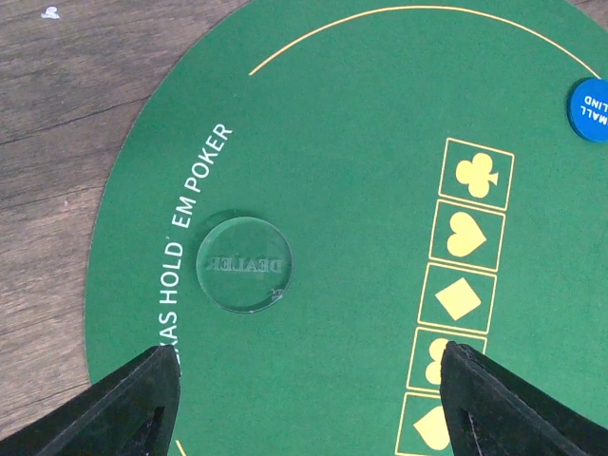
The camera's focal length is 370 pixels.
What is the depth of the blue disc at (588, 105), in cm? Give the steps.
Actual size ~ 4.6 cm
Edge pixels: (588, 80), (588, 139)
Apparent size = 139 - 80 = 59 px
Distance = focal length * actual size / apparent size = 370 * 4.6 / 59 = 28.8 cm
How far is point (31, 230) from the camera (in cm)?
22.1
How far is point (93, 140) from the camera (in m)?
0.229
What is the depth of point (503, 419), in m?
0.071
